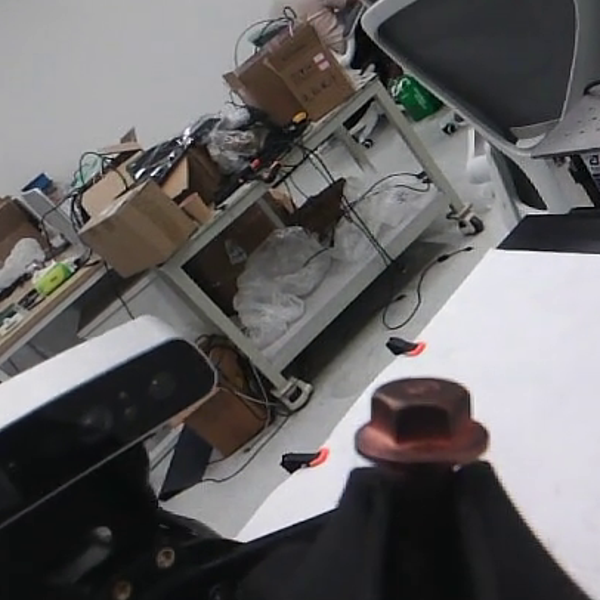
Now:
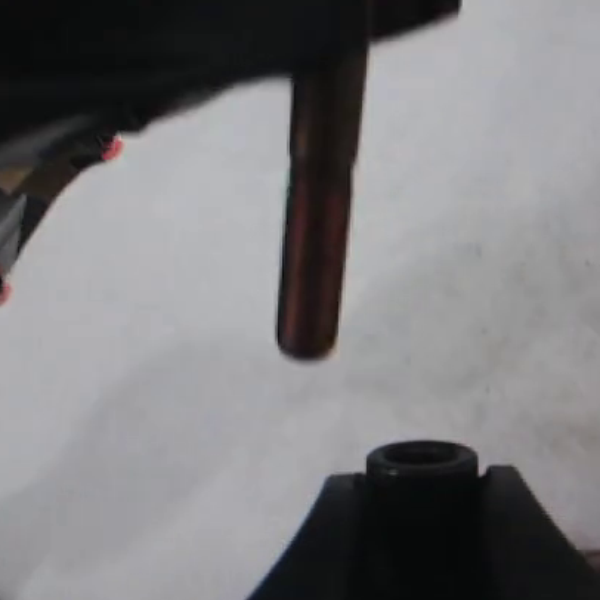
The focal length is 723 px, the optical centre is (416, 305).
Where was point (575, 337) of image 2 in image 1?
out of view
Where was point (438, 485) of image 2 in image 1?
moved
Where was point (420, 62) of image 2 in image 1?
out of view
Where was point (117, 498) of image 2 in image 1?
out of view
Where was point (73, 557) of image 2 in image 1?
out of view
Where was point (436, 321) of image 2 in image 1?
out of view
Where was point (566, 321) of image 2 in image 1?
out of view
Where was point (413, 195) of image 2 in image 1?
out of view
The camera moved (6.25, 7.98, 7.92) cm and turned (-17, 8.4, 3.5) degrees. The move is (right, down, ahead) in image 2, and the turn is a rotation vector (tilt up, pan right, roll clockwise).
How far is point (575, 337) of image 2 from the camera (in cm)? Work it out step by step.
In image 1: out of view, so can't triangulate
Estimated depth ≈ 30.7 cm
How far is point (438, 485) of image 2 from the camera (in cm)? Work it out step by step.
In image 1: it moved, so can't triangulate
Estimated depth ≈ 10.2 cm
